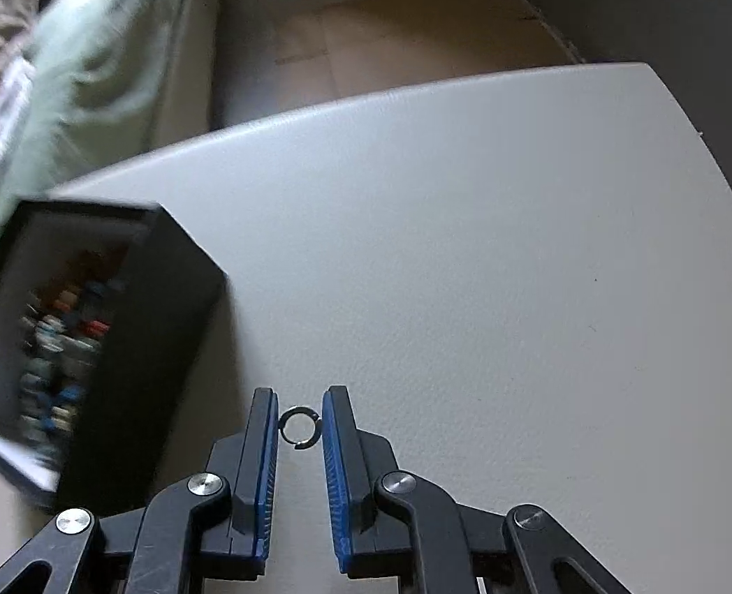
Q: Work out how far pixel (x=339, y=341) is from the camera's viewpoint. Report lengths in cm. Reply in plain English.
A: Pixel (x=339, y=341) has a depth from the camera of 17.2 cm.
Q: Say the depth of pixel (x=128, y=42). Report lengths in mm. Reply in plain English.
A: The z-distance from the camera to pixel (x=128, y=42) is 455 mm.
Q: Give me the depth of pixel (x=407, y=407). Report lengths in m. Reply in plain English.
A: Looking through the camera, pixel (x=407, y=407) is about 0.158 m away.
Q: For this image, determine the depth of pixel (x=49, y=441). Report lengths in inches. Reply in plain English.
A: The distance between the lens and pixel (x=49, y=441) is 5.5 in.
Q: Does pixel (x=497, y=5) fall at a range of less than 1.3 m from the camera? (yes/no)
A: Yes.
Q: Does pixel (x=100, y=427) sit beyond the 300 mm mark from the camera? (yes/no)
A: No.
